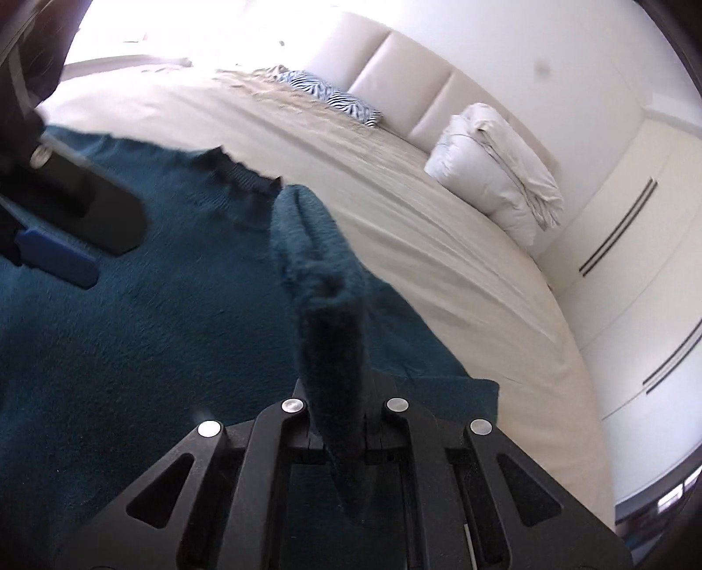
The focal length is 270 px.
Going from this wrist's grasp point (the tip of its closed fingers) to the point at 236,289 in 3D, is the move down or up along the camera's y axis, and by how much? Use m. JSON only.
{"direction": "up", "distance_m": 0.031}

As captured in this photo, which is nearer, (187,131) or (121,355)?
(121,355)

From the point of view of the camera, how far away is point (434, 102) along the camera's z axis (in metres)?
1.238

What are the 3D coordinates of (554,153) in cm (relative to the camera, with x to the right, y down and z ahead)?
(138.7, -85.9, 125.2)

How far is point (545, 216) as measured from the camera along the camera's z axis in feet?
2.956

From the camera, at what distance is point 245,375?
0.148 metres

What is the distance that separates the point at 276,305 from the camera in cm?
19.4

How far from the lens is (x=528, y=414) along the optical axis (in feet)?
0.898

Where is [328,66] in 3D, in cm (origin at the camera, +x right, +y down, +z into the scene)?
(-9.9, -126.6, 122.0)

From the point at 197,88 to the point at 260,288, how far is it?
54.0cm

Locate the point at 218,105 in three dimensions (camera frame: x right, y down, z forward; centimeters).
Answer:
(-24.2, -33.6, 39.6)

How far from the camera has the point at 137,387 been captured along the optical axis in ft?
0.350

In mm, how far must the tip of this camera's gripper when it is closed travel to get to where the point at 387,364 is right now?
83

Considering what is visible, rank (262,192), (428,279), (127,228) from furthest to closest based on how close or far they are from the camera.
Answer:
(428,279) → (262,192) → (127,228)

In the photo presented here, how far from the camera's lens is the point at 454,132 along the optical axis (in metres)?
0.941

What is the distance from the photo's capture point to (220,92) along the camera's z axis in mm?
452

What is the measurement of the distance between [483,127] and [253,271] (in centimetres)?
99.7

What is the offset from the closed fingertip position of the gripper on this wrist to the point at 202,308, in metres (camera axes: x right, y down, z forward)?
(-0.094, -0.020, 0.031)

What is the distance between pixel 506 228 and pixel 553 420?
88.3 centimetres

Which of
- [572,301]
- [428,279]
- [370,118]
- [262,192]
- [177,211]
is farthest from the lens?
[572,301]

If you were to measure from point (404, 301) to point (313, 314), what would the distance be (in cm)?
24.4

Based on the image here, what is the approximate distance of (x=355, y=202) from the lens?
0.385m

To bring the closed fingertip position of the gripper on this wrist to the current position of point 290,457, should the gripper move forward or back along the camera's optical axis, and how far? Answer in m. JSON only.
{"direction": "back", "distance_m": 0.065}

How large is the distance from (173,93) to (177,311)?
0.489 meters

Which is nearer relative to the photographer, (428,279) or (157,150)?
(157,150)

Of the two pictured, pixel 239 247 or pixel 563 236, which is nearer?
pixel 239 247

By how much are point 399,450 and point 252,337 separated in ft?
0.420
